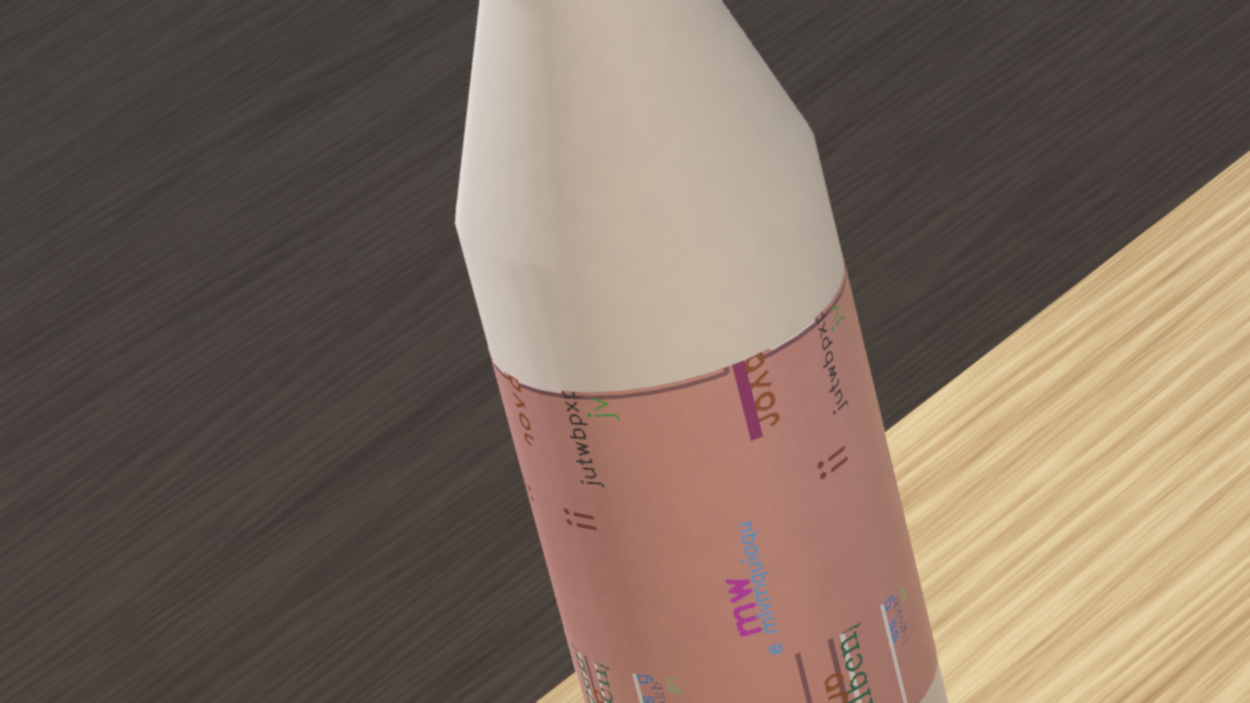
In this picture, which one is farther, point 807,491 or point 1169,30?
point 1169,30

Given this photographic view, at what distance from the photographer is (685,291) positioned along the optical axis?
2.910ft

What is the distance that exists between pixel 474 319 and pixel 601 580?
2562 millimetres

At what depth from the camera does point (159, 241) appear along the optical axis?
12.139 feet

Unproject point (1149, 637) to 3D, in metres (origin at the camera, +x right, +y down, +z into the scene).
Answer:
(0.096, 0.052, 1.020)

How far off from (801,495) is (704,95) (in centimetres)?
6.9

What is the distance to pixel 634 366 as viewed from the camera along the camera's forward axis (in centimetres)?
89.2

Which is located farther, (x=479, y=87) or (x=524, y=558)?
(x=524, y=558)

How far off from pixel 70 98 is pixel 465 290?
550mm

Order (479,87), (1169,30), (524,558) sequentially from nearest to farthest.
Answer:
(479,87) < (524,558) < (1169,30)

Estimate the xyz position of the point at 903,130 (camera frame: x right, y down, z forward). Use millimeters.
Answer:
(178, -141, 3583)

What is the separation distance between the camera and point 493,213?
89.4 cm

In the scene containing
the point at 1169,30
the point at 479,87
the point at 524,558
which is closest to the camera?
the point at 479,87

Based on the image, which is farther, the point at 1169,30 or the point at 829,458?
the point at 1169,30

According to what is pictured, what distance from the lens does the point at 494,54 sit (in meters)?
0.89

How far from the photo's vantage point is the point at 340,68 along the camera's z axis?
12.789ft

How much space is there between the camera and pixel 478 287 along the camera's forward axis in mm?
907

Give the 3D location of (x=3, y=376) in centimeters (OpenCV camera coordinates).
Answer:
(-39.6, 1.6, 356.4)

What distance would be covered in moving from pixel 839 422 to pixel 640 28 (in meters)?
0.08

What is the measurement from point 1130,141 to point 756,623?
102.32 inches

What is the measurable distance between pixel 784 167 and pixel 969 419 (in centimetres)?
22.8

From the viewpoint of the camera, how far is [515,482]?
3.26m

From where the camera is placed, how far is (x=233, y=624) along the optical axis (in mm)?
3185
